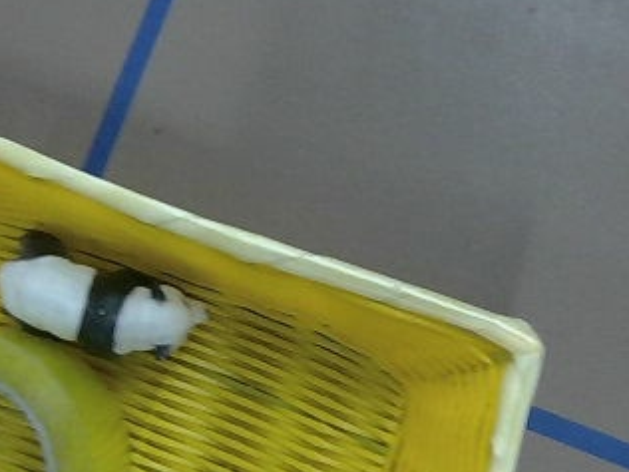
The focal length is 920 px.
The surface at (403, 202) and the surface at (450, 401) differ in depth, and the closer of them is the surface at (450, 401).
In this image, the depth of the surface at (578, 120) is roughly 376 mm.
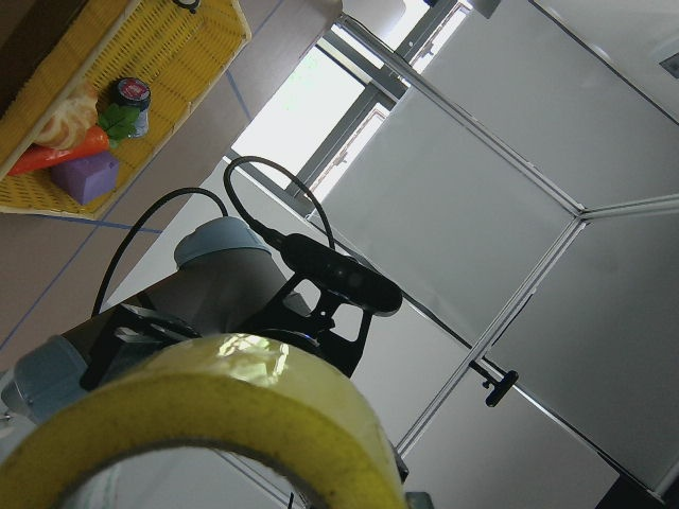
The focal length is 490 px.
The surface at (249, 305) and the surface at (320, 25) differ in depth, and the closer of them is the surface at (249, 305).
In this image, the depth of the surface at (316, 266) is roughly 317 mm.
